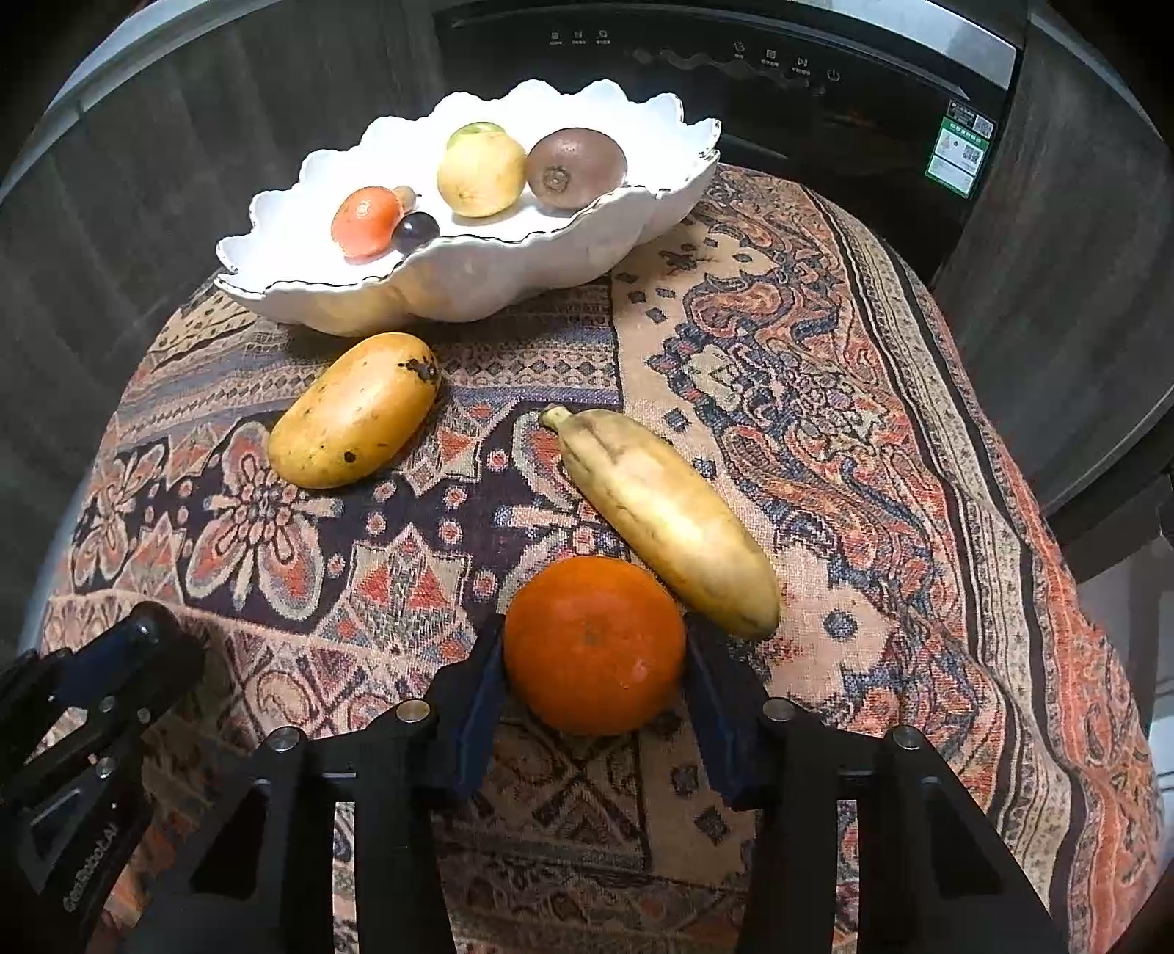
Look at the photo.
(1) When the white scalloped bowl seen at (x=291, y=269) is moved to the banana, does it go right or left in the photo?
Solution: right
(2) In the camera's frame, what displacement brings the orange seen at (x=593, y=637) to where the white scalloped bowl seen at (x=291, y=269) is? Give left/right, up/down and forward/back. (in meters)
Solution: 0.175 m left; 0.165 m up; 0.097 m forward
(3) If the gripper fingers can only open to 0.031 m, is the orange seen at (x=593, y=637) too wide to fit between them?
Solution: yep
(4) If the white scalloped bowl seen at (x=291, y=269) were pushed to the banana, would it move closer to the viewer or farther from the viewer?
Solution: closer
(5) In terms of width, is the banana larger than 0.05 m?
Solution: nope
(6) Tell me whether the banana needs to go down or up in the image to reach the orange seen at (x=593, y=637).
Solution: down
